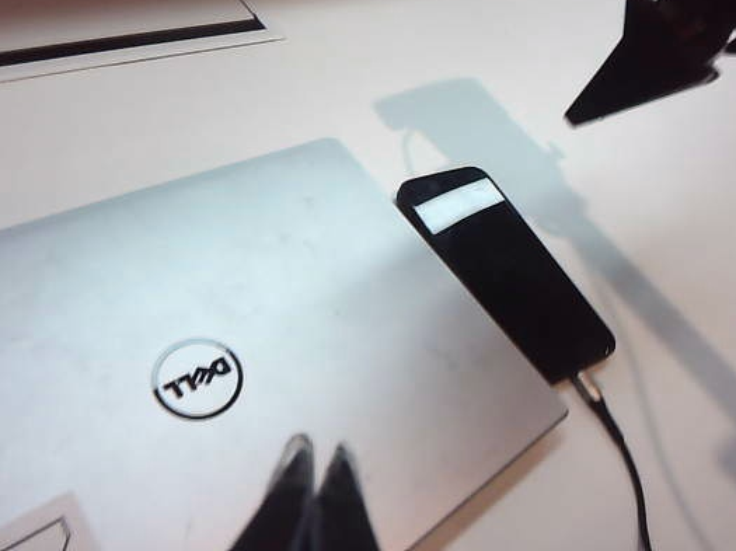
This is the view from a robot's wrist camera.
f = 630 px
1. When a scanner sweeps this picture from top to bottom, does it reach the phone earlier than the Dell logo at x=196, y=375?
Yes
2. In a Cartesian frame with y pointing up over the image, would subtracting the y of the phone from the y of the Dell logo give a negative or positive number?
Negative
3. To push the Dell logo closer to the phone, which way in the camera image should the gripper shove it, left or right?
Right
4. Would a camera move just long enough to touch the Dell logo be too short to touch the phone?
Yes
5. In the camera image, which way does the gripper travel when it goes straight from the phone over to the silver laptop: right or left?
Left
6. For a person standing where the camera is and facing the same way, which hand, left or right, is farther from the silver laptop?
Right
